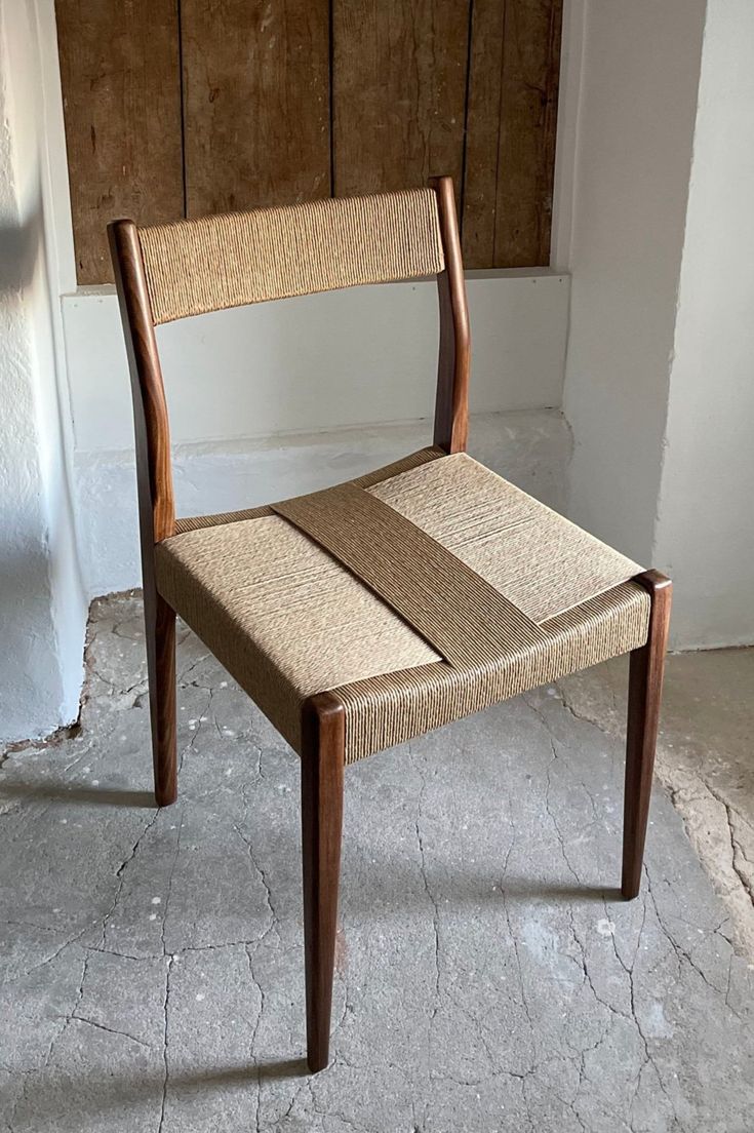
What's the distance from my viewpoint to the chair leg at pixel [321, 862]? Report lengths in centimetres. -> 193.5 centimetres
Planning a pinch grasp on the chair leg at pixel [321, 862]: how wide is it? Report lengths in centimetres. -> 3.5 centimetres
